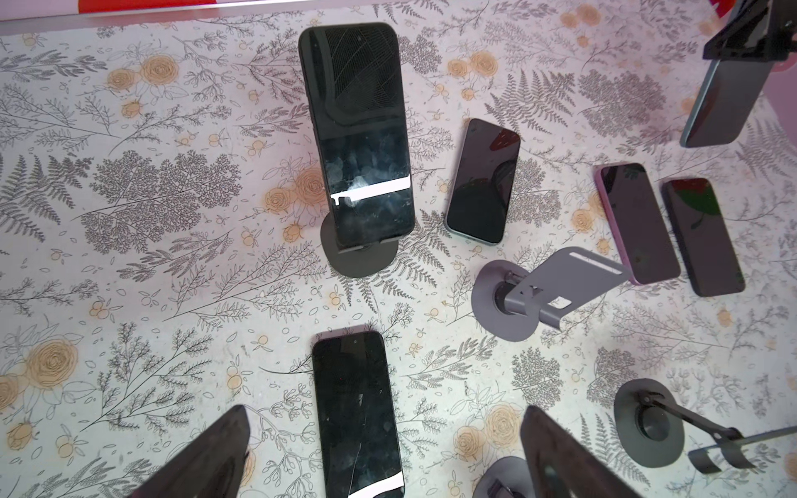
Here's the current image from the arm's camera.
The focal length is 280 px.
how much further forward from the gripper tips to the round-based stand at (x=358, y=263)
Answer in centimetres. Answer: About 19.9 centimetres.
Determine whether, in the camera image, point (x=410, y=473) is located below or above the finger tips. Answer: In the camera image, point (x=410, y=473) is below the finger tips.
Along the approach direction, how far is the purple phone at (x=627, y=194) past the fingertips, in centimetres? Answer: 27.8 centimetres along the approach axis.
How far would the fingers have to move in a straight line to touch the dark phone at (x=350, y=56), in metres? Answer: It's 0.207 metres.
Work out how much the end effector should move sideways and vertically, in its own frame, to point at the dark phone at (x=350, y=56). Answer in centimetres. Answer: Move 2.7 centimetres left and 11.8 centimetres up.
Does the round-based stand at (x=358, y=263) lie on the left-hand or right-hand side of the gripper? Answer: Easy: left.
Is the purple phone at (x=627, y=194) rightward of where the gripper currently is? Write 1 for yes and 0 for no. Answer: 1
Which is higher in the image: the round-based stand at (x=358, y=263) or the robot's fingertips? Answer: In the image, the round-based stand at (x=358, y=263) appears higher than the robot's fingertips.
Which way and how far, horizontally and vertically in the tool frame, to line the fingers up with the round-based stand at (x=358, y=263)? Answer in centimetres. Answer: Shift 3.2 centimetres left and 5.1 centimetres down.
